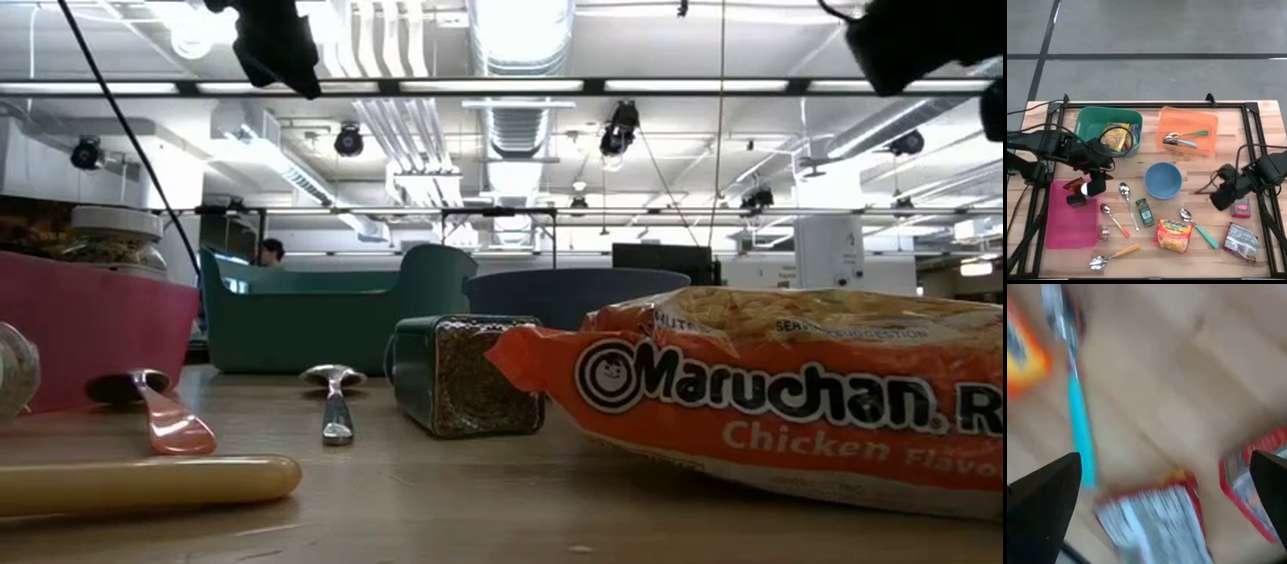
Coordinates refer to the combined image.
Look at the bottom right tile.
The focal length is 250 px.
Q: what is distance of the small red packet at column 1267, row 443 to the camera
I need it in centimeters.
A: The depth is 18.5cm.
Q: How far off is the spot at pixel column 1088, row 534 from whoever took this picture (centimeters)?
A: Its depth is about 30.0cm.
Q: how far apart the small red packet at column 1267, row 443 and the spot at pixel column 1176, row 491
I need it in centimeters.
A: About 8.2cm.
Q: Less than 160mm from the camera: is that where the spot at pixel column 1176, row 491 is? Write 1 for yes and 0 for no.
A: 0
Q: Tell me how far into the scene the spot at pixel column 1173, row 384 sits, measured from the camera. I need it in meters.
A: It's 0.213m away.
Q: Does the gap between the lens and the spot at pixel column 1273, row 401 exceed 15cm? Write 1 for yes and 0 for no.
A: 1
